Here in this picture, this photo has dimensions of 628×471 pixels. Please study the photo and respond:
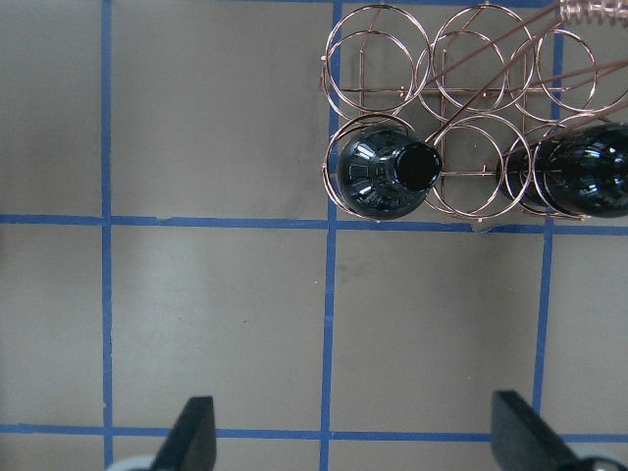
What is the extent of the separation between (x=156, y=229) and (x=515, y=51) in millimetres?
427

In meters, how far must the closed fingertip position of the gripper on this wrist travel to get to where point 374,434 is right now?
0.395

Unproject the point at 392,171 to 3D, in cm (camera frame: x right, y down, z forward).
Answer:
(3.9, -3.3, 24.1)

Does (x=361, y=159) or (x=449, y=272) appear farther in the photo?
(x=449, y=272)

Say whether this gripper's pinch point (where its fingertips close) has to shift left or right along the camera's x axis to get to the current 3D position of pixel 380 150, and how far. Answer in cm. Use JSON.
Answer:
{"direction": "right", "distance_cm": 3.0}

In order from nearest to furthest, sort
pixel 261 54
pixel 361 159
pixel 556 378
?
pixel 361 159
pixel 261 54
pixel 556 378

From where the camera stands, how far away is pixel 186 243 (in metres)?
0.494

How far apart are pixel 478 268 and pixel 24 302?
0.502 meters

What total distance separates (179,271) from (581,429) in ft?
1.600

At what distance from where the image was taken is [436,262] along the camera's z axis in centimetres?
49.8

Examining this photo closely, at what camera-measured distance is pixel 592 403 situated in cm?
51.2

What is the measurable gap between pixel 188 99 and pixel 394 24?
0.231 m

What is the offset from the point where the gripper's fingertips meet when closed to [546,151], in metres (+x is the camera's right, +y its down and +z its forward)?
(0.177, -0.127, 0.216)

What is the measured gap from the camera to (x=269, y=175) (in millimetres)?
489

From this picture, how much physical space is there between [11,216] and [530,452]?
544 mm

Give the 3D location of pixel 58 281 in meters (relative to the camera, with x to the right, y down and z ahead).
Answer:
(-0.287, 0.053, 0.497)

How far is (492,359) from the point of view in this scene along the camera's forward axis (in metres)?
0.507

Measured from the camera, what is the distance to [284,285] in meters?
0.499

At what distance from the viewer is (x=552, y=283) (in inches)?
19.69

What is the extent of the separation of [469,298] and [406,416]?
15.1 cm

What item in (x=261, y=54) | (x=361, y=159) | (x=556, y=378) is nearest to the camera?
(x=361, y=159)

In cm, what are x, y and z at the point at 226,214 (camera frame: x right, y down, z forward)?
(-10.1, -2.0, 49.2)

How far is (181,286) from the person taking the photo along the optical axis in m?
0.498

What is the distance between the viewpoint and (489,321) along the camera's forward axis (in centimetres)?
50.3

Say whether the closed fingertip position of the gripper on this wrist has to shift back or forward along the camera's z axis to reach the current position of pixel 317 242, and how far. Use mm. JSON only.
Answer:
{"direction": "forward", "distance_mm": 335}

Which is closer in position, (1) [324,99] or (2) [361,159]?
(2) [361,159]
